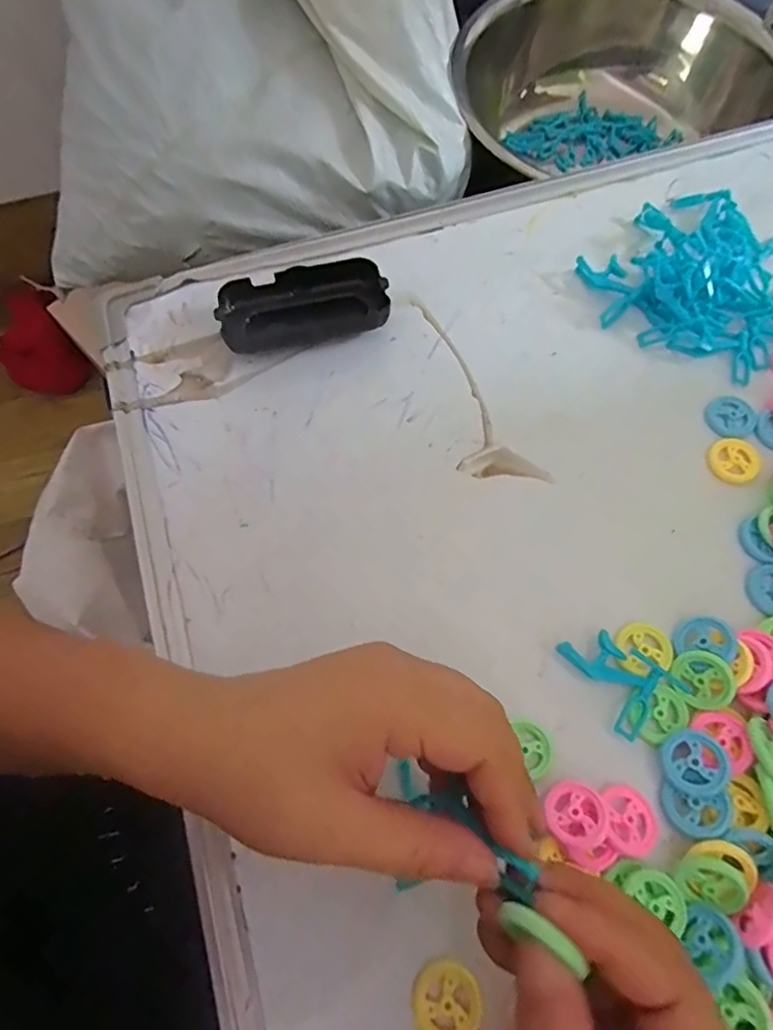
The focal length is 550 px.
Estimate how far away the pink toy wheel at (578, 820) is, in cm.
26.3
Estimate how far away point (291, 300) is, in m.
0.362
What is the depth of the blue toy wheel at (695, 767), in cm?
27.0
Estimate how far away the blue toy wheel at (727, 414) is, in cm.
35.1
